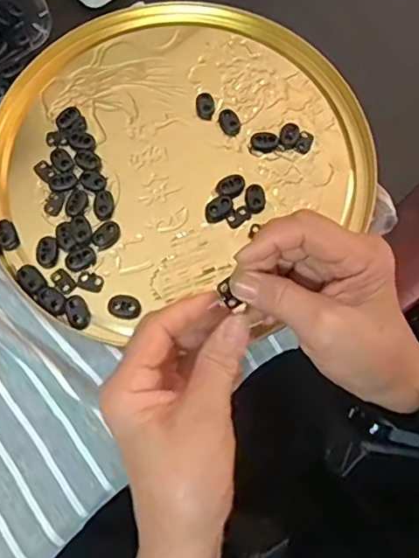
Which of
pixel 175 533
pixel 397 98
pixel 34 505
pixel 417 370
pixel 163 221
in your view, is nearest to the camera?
pixel 175 533

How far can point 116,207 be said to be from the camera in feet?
1.377

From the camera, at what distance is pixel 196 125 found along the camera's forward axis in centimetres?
43.9

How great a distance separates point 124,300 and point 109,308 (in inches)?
0.45

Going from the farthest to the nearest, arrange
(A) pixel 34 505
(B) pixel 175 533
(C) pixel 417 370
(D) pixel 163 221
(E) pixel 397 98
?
(E) pixel 397 98
(D) pixel 163 221
(A) pixel 34 505
(C) pixel 417 370
(B) pixel 175 533

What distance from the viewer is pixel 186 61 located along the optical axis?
1.495 ft

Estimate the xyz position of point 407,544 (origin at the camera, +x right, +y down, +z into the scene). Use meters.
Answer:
(0.120, 0.157, 0.379)

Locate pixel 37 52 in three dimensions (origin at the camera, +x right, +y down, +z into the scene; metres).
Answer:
(-0.153, -0.200, 0.464)

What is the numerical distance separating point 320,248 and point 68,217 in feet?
0.658

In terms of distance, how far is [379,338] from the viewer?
303 millimetres

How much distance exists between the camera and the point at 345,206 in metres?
0.425

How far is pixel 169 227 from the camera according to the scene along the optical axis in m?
0.418

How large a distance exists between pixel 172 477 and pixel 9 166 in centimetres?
26.8

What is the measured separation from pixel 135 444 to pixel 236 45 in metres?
0.333

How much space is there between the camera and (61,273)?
40.4 centimetres

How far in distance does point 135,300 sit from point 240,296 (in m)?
0.101

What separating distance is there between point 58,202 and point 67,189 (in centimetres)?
1.2

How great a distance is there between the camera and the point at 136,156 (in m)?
0.432

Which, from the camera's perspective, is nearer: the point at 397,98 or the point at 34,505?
the point at 34,505

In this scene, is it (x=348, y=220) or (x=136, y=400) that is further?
(x=348, y=220)

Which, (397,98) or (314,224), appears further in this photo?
(397,98)

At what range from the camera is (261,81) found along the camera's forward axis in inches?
17.81

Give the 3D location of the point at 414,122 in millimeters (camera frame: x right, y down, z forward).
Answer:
(262, -201, 694)
